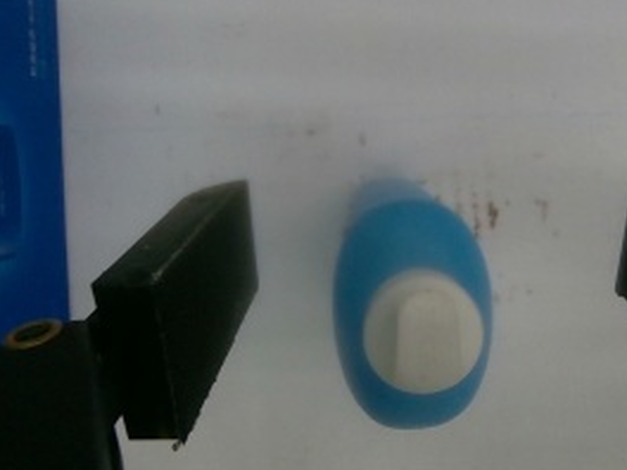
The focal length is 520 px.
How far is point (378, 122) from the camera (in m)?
0.320
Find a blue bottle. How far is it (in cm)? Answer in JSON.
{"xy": [414, 295], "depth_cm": 13.2}
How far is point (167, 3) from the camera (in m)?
0.310
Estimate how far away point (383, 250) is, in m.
0.159
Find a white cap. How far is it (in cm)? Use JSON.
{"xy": [423, 328], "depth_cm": 13.1}
